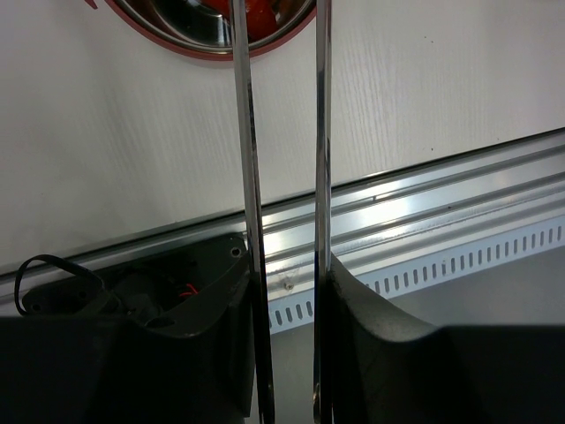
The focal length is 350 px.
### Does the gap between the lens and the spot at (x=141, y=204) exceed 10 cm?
yep

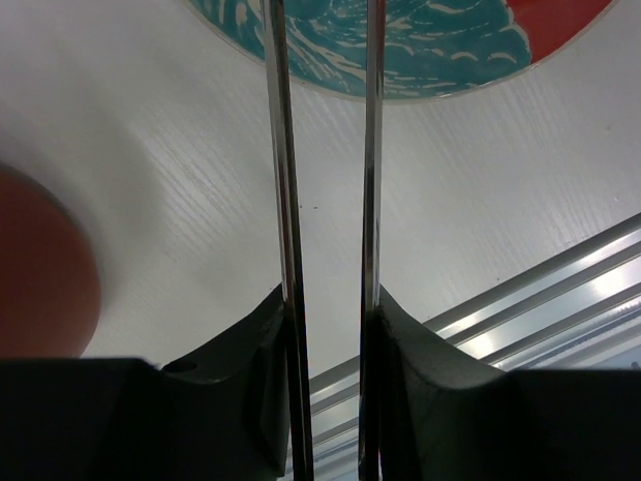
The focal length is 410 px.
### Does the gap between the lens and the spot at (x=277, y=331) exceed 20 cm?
nope

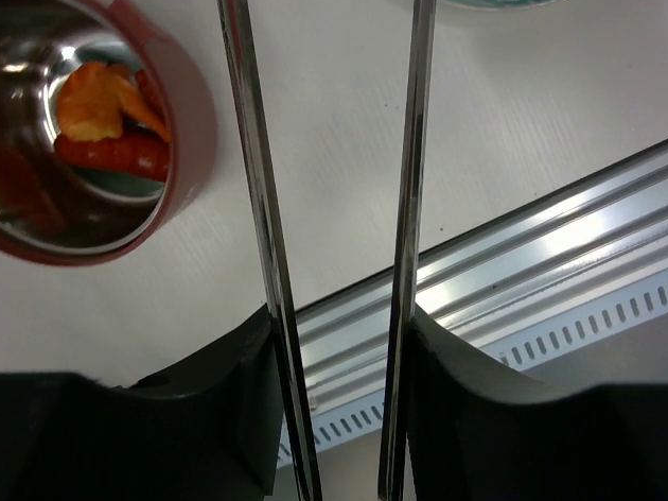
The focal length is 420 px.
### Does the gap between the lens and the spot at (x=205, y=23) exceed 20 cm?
yep

